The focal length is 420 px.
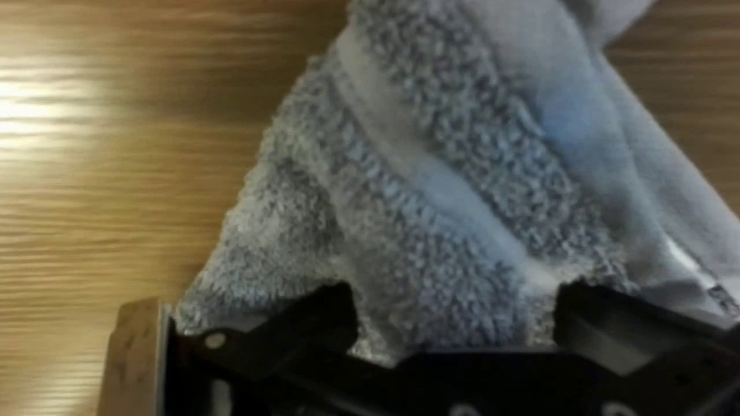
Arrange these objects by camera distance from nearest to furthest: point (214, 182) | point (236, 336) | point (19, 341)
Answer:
1. point (236, 336)
2. point (214, 182)
3. point (19, 341)

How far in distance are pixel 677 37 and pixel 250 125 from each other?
0.11m

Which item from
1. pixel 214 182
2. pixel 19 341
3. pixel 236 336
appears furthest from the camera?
pixel 19 341

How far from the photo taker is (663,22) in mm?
100

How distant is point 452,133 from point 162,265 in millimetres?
97

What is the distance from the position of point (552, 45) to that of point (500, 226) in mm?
48

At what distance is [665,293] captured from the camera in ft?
0.40

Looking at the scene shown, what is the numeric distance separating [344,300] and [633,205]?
0.278ft

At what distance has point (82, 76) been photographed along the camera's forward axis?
10.4 centimetres

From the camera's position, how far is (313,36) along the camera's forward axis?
0.10 meters

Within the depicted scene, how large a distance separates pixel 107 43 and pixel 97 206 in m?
0.05

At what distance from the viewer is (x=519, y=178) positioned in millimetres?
114

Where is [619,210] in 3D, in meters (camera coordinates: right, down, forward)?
(0.070, 0.000, 0.118)

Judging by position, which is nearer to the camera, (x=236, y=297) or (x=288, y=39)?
(x=288, y=39)

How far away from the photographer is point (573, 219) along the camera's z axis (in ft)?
0.39

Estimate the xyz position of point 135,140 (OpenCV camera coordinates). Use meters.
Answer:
(-0.062, -0.018, 0.112)

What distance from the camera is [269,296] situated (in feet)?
0.41

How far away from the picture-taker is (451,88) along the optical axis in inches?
4.14

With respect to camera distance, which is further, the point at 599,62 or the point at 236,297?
the point at 236,297

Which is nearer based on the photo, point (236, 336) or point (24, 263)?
point (236, 336)

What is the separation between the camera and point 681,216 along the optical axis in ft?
0.39

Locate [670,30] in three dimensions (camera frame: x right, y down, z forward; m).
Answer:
(0.071, -0.042, 0.100)
